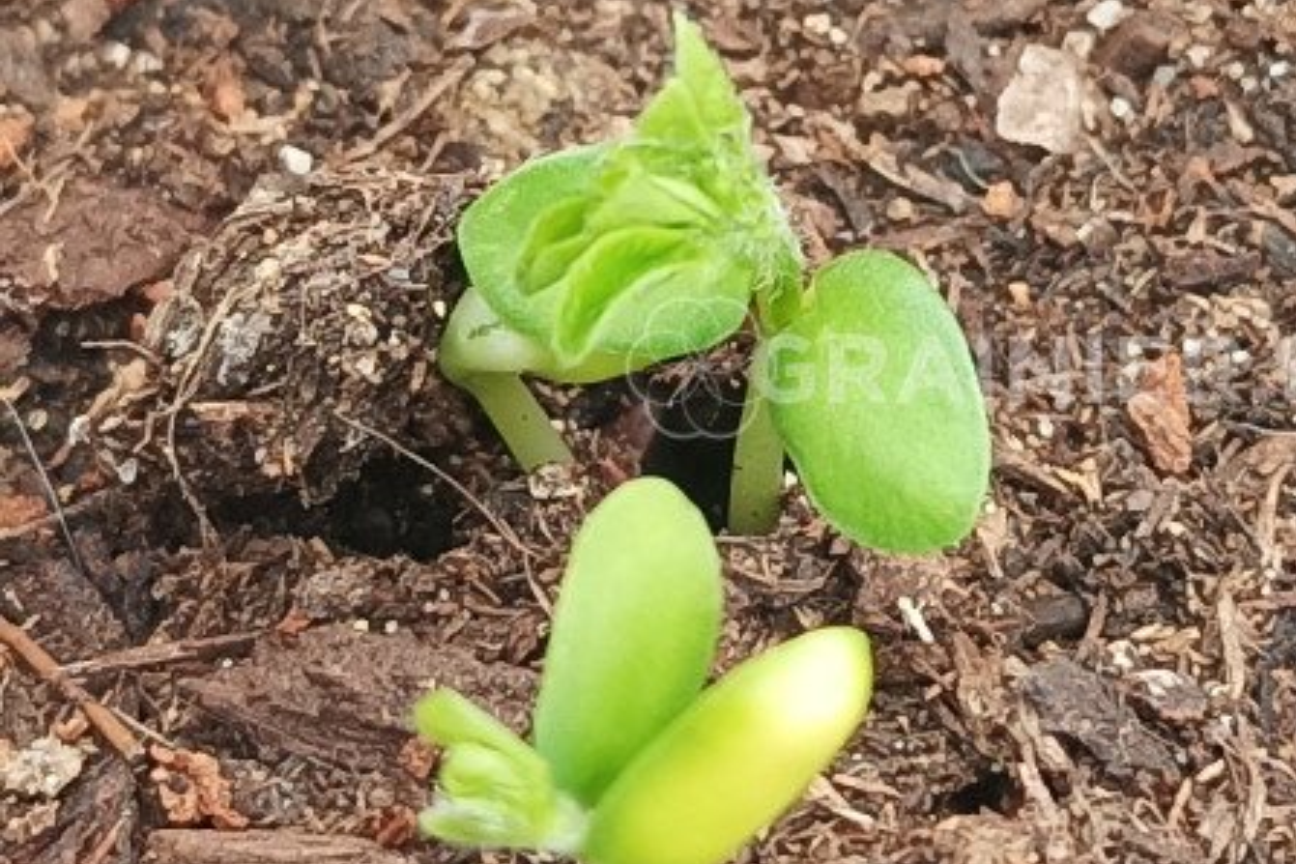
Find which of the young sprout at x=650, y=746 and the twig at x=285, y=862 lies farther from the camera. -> The twig.
